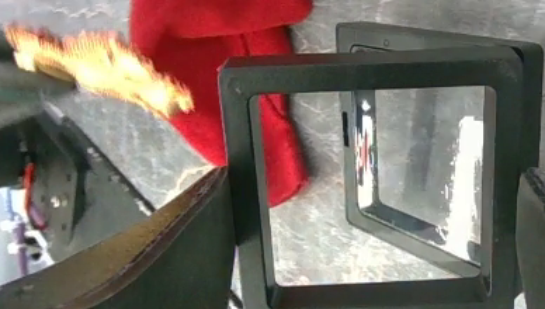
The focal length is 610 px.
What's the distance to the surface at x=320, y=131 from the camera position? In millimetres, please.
250
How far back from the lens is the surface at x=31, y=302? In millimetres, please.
78
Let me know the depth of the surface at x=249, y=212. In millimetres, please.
145
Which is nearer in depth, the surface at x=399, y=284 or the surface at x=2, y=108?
surface at x=399, y=284
